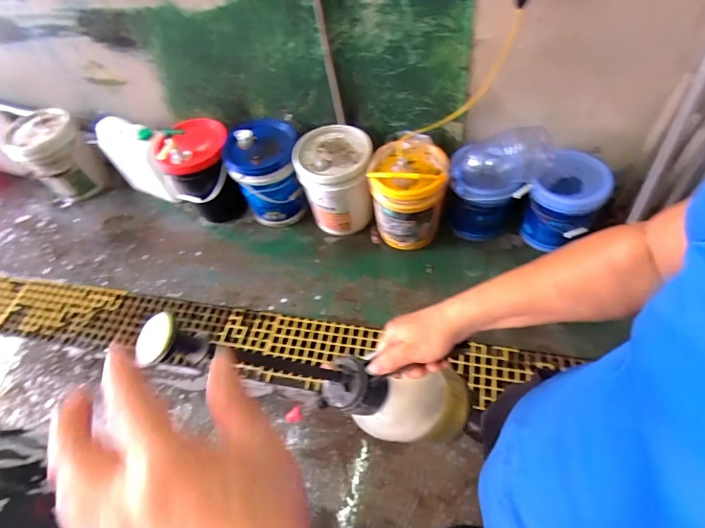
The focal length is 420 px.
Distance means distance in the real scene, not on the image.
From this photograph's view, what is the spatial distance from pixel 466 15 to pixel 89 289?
6.183ft

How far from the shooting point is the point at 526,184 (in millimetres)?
1565

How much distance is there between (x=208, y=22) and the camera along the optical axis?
1.47 meters

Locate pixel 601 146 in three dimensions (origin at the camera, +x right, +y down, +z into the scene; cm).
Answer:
(101.0, -47.6, 167.1)

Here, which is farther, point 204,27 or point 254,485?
point 204,27

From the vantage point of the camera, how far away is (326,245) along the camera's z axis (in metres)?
1.92

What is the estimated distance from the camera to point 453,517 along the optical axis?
124.8 cm

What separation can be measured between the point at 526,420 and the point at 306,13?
147.9 centimetres

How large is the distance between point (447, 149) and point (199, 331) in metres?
1.30

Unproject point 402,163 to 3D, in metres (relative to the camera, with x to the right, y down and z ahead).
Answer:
(0.190, -0.376, 1.557)

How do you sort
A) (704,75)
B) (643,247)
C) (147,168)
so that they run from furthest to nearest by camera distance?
(147,168)
(704,75)
(643,247)

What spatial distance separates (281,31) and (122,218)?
122.1cm

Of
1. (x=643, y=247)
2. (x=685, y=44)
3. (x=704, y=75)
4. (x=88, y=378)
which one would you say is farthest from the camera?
(x=88, y=378)

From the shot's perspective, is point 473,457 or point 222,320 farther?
point 222,320

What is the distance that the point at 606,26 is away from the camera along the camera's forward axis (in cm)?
133.3

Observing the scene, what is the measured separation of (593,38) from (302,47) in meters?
1.00

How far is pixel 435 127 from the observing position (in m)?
1.73

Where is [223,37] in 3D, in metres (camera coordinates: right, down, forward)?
(-0.469, -0.825, 1.531)

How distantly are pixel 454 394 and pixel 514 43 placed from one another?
1221 mm

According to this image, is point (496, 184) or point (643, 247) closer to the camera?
point (643, 247)

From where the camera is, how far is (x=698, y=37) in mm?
1366

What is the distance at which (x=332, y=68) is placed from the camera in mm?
1640

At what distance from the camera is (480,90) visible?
5.332ft
